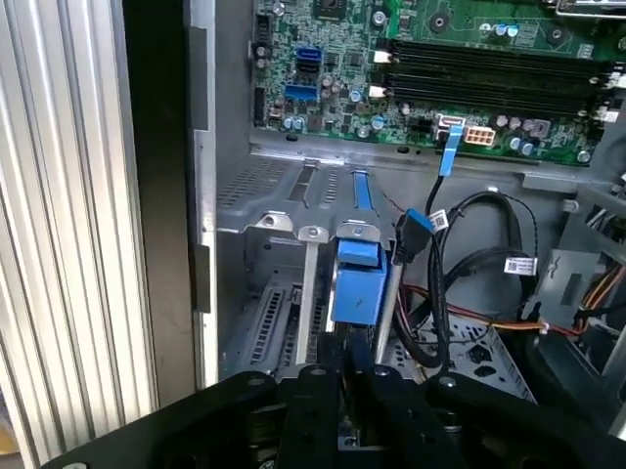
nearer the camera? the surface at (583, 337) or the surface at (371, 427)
the surface at (371, 427)
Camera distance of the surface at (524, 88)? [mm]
Close to 255mm.
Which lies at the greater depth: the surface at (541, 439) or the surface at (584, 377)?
Probably the surface at (584, 377).
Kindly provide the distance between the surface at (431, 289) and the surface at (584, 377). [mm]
That's roughly 110mm.
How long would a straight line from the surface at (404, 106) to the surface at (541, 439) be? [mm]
Somewhere around 220mm.
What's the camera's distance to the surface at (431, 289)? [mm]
Roughly 289mm.
